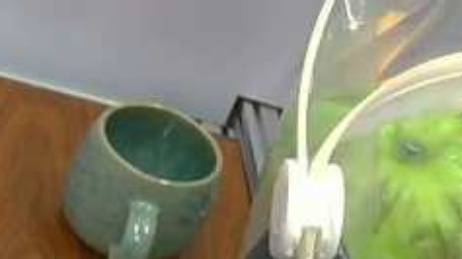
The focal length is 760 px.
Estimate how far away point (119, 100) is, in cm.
76.0
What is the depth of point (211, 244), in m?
0.603
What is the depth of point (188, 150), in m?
0.579
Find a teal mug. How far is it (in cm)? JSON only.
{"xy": [125, 191], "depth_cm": 49.9}
